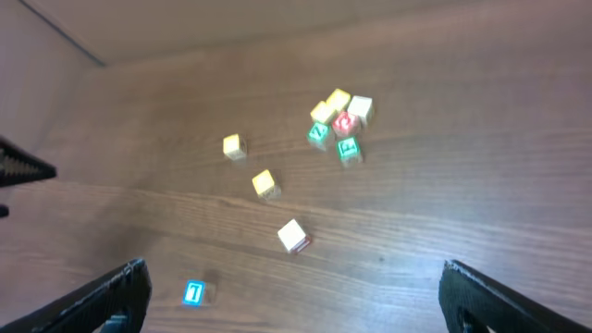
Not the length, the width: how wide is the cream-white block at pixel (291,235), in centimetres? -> 3.5
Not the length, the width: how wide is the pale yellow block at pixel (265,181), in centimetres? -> 3.4
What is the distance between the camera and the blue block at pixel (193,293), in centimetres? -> 41.8
